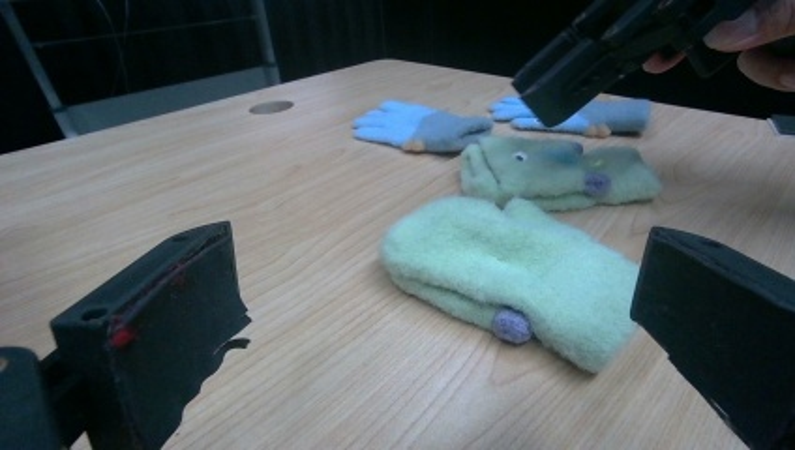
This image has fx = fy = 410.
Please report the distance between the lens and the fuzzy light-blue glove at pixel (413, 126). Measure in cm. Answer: Somewhere near 35.0 centimetres.
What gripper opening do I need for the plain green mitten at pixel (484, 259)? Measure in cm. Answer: Something like 10.4 centimetres.
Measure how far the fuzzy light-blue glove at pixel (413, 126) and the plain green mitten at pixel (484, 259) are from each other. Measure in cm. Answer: About 19.9 centimetres apart.
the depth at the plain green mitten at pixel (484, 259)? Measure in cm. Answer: Its depth is about 18.0 centimetres.
